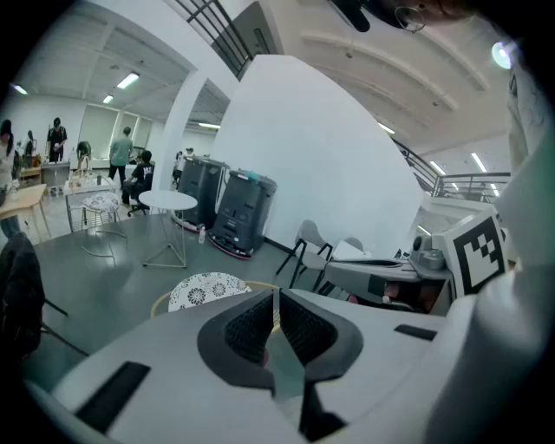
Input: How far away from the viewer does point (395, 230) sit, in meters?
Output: 1.79 m
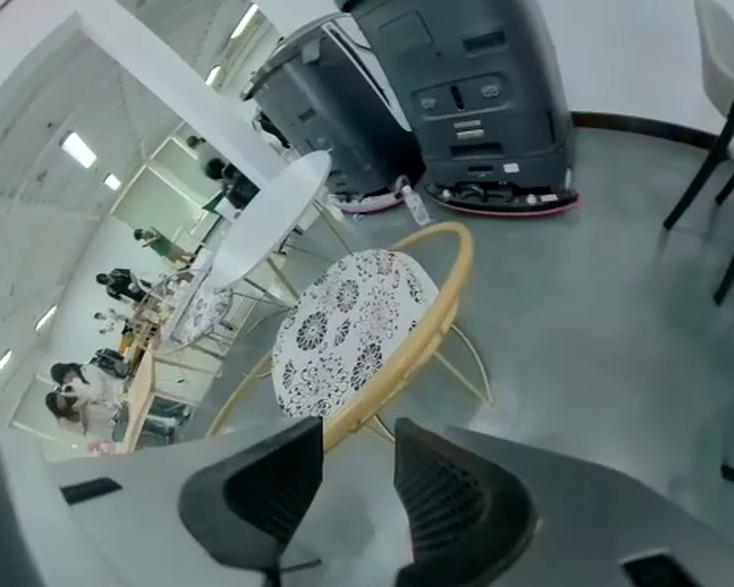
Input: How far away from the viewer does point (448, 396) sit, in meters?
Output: 0.75 m
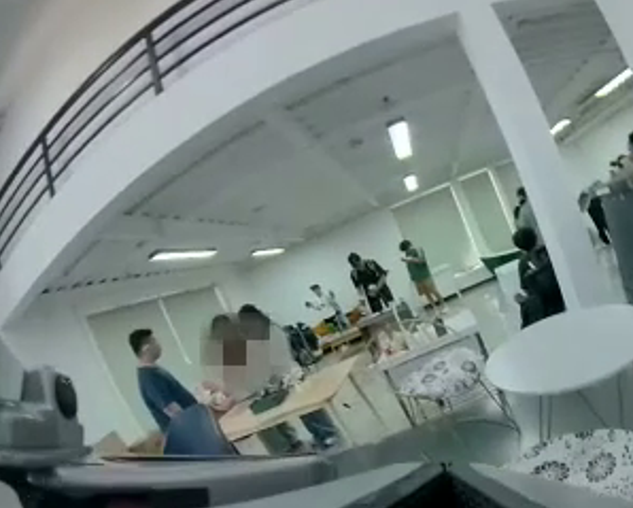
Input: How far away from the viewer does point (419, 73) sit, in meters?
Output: 2.70 m
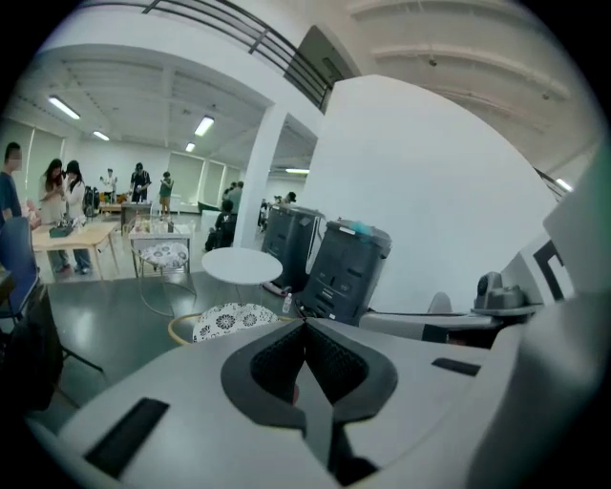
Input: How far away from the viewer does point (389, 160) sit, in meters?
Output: 1.51 m
